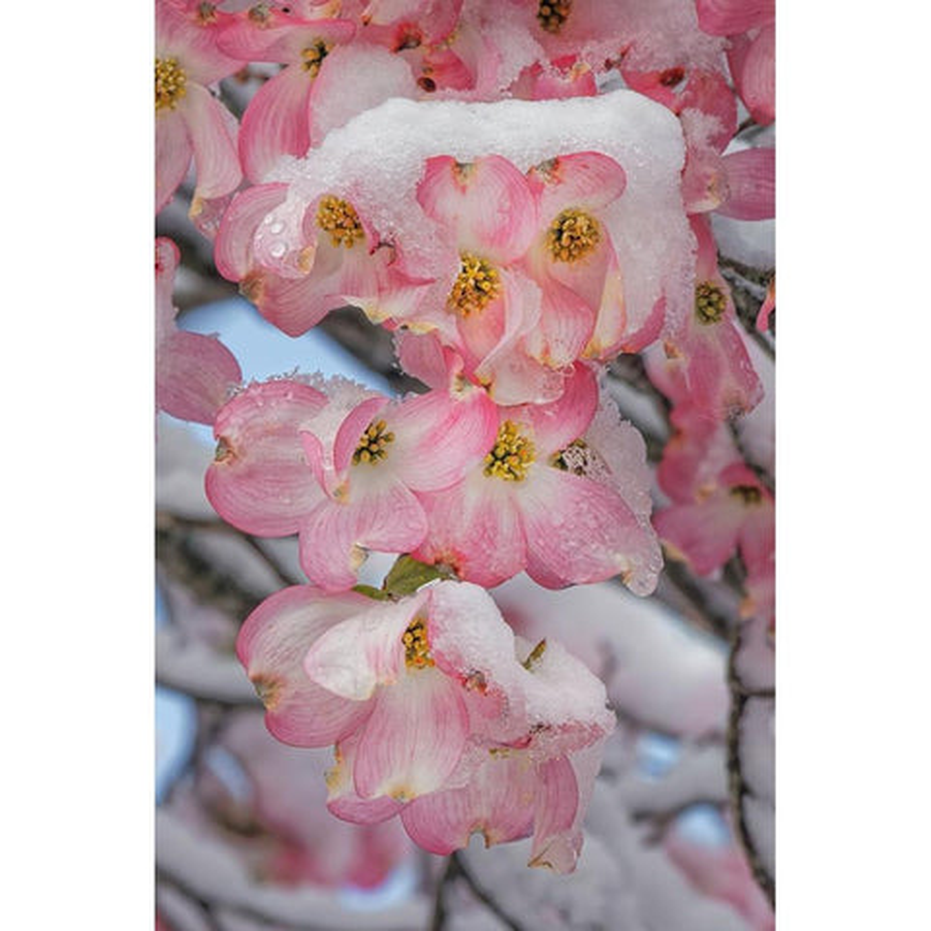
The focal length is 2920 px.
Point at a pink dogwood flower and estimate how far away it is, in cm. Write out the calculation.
Location: (501, 741)
Opposite edges: (423, 590), (559, 869)
Apparent size = sqrt((559 - 423)**2 + (869 - 590)**2) = 310 px
Real size ~ 7.3 cm
Distance = focal length * real size / apparent size = 2920 * 7.3 / 310 = 68.8 cm
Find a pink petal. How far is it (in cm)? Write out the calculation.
Location: (286, 672)
Opposite edges: (284, 590), (313, 745)
Apparent size = sqrt((313 - 284)**2 + (745 - 590)**2) = 158 px
Real size ~ 3.7 cm
Distance = focal length * real size / apparent size = 2920 * 3.7 / 158 = 68.4 cm
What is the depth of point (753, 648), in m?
0.690
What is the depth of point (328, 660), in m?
0.672
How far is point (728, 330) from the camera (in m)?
0.686
